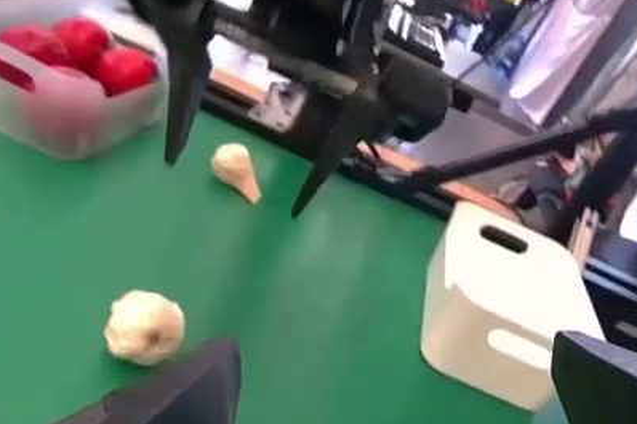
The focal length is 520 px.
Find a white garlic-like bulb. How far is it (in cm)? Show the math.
Location: (144, 332)
Edges: (109, 318), (183, 338)
Span in pixels = √((183 − 109)² + (338 − 318)²) = 77 px
Physical span ≈ 4.5 cm
Distance = focal length × physical span ÷ span in pixels = 520 × 4.5 ÷ 77 = 30.4 cm
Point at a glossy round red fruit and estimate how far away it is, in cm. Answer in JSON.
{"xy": [127, 68], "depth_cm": 51.3}
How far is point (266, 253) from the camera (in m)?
0.48
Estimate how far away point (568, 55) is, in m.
4.47
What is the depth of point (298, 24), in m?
0.28
